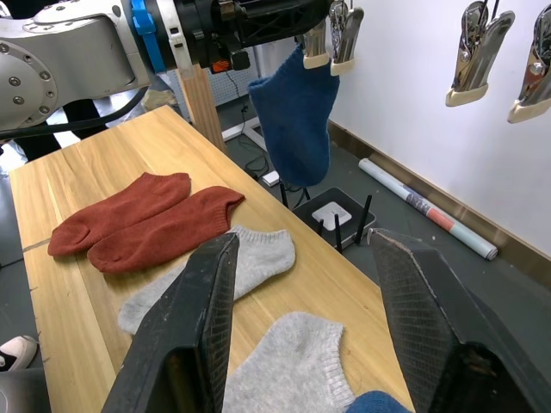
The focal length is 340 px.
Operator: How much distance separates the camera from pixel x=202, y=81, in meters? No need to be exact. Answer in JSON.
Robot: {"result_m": 0.58}
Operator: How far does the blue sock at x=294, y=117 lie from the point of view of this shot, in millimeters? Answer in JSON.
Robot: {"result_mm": 368}
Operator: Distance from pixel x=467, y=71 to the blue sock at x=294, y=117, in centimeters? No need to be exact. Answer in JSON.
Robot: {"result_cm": 20}
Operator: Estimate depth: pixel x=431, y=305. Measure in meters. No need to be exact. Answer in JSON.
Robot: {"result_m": 0.07}
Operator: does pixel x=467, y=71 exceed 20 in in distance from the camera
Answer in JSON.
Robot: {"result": false}
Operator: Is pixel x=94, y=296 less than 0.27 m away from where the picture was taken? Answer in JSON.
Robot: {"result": false}
